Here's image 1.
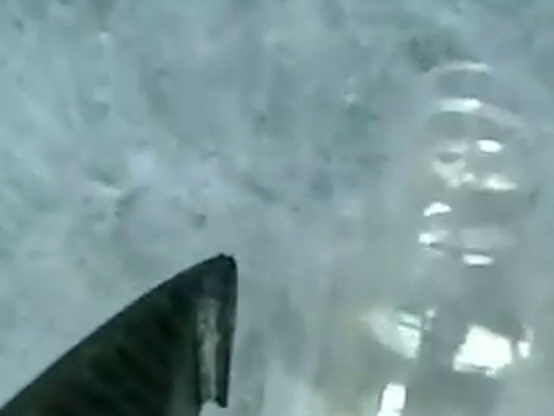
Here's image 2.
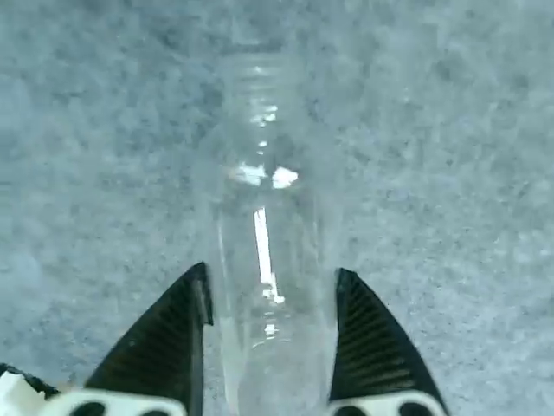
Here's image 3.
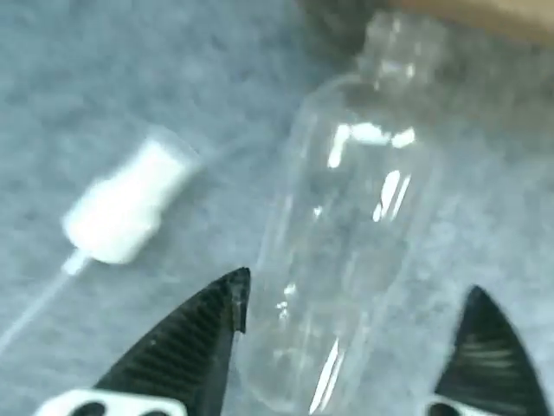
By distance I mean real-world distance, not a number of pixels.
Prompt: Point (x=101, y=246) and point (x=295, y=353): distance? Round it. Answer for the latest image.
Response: 8 centimeters

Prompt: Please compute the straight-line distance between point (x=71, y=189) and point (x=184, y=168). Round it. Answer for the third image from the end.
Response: 2 centimeters

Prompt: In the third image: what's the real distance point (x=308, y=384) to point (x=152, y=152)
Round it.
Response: 11 centimeters

